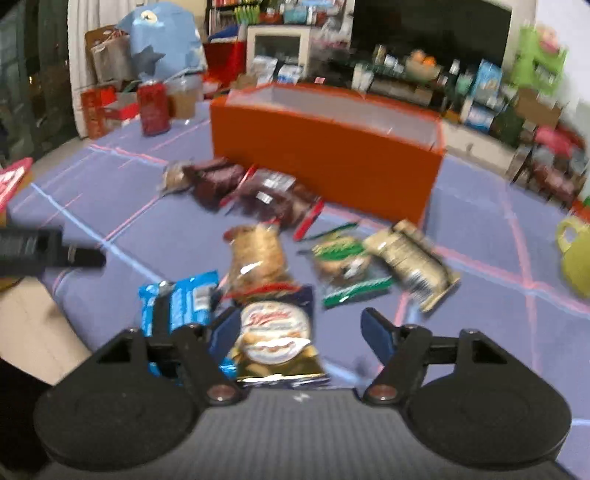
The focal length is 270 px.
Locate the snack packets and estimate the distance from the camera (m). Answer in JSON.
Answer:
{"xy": [273, 340], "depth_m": 0.177}

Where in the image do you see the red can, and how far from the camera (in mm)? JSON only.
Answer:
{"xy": [153, 109], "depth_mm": 445}

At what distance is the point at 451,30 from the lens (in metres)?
1.126

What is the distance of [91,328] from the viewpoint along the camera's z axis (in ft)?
0.590

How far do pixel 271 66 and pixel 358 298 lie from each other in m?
1.878

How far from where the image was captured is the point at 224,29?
1596mm

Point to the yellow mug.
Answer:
(575,259)

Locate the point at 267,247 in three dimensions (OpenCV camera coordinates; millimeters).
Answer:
(-32, 2, 231)

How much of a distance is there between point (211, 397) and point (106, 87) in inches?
83.53

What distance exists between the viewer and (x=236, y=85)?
4.934 feet

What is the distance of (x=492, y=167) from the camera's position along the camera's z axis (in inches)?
51.40

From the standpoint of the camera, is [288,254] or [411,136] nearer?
[288,254]

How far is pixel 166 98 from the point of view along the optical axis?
45.6 centimetres

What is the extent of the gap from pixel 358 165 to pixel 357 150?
17 mm

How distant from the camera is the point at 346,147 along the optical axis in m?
0.278

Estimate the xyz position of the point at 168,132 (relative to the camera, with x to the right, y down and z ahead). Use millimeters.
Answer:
(-288, -238, 497)

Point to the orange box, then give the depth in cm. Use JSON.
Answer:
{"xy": [325, 155], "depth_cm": 29.4}

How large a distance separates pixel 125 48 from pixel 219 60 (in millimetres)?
715

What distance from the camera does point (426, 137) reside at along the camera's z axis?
1.241 feet

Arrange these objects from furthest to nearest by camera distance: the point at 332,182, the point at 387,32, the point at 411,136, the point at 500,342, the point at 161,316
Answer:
the point at 387,32
the point at 411,136
the point at 332,182
the point at 500,342
the point at 161,316

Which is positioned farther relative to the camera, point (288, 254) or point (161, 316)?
point (288, 254)
